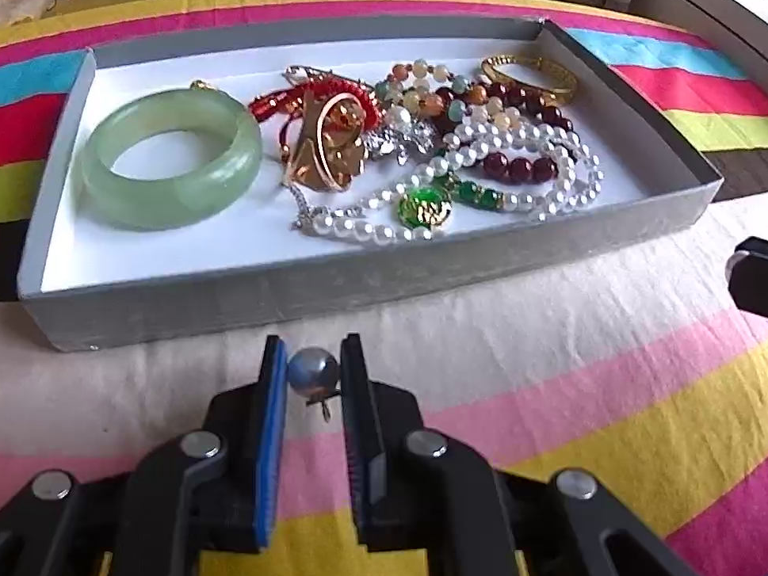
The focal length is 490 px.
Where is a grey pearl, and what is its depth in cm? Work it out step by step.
Location: (314, 372)
Edges: (303, 397), (332, 354)
Apparent span = √((332 - 303)² + (397 - 354)²) = 52 px
Real span ≈ 1.4 cm
Distance from the camera = focal length · real span / apparent span = 490 · 1.4 / 52 = 13.2 cm
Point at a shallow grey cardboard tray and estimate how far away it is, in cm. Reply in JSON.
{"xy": [173, 313], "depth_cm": 14.1}
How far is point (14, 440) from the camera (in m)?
0.124
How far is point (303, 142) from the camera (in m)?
0.178
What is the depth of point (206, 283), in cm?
13.2
